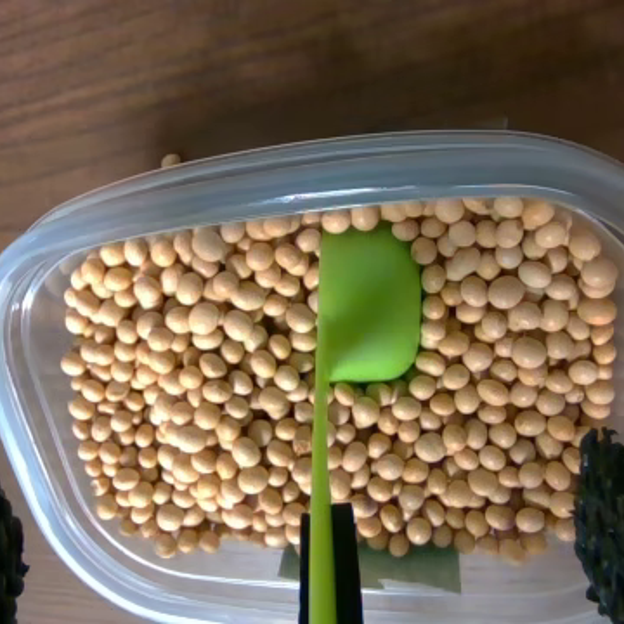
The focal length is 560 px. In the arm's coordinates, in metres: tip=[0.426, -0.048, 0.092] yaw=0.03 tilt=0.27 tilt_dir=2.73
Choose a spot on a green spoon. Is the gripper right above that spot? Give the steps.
Green spoon: at (368, 345)
Going straight down, the gripper lands at: (325, 387)
Error right in the image ~ 0.010 m
Error up in the image ~ 0.013 m
Image right, in the arm's axes = (cos(yaw), sin(yaw)) = (cos(0.03), sin(0.03)) = (1.000, 0.030)
Image up, in the arm's axes = (-sin(yaw), cos(yaw)) = (-0.030, 1.000)
Move = error right * image right + error up * image up = 0.010 * (1.000, 0.030) + 0.013 * (-0.030, 1.000) = (0.010, 0.013) m
New position = tip + move = (0.426, -0.048) + (0.010, 0.013) = (0.436, -0.035) m
Length of the move = sqrt(0.010**2 + 0.013**2) = 0.016 m
Lined up (within 0.02 m)? 0.016 < 0.02, so yes
